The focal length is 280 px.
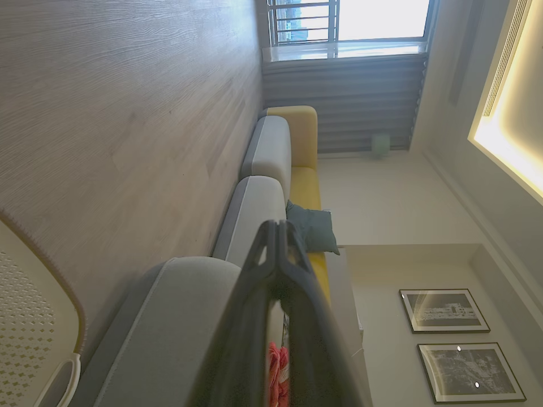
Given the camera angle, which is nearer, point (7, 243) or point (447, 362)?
point (7, 243)

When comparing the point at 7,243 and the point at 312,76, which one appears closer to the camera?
the point at 7,243

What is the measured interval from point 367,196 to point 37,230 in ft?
9.56

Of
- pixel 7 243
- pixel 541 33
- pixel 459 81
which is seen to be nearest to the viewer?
pixel 7 243

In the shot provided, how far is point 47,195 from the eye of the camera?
53.2cm

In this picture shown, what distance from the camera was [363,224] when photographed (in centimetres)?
268.4

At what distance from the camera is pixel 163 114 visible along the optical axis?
3.174 feet

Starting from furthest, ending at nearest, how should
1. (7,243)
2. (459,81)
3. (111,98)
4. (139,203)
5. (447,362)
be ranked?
(459,81) → (447,362) → (139,203) → (111,98) → (7,243)

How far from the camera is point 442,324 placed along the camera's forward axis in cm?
208.0

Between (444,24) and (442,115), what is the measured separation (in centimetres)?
101.4

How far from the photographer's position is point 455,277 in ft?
7.83

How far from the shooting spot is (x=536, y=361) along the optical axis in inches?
68.14

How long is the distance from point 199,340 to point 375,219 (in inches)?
96.36

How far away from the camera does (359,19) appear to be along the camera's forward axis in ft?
10.06

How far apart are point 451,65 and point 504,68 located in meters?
0.60

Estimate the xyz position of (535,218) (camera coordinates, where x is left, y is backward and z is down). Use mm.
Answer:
(-2067, -2015, 120)

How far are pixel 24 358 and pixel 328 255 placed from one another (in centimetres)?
204.4

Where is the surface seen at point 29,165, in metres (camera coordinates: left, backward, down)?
(0.429, -0.493, -0.068)

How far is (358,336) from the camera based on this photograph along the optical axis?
177.7 cm

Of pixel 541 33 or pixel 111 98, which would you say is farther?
pixel 541 33

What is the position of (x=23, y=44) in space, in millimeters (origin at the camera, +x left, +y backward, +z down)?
(435, -473, -279)

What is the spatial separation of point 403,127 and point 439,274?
1.96m

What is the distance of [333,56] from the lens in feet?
10.35
